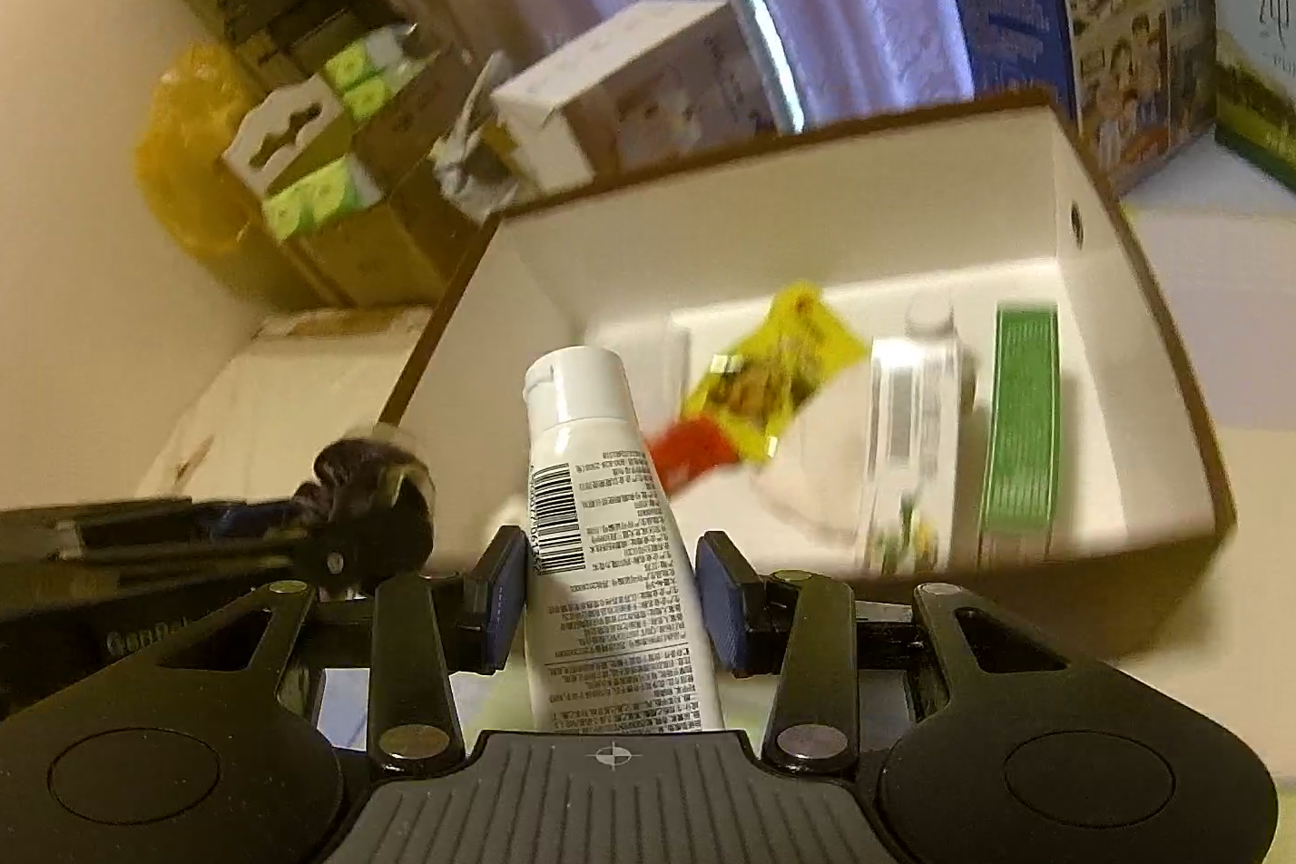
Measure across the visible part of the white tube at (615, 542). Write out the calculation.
Physical span ≈ 3.0 cm
Opposite edges: (531, 557), (678, 532)
Span in pixels = √((678 − 531)² + (557 − 532)²) = 149 px
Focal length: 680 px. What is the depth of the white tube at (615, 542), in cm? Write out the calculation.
Depth = focal length × physical span ÷ span in pixels = 680 × 3.0 ÷ 149 = 13.7 cm
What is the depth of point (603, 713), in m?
0.117
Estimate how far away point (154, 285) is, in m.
1.357
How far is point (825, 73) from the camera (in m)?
1.308
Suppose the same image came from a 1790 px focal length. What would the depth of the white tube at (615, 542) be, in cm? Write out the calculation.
Depth = focal length × physical span ÷ span in pixels = 1790 × 3.0 ÷ 149 = 36.0 cm
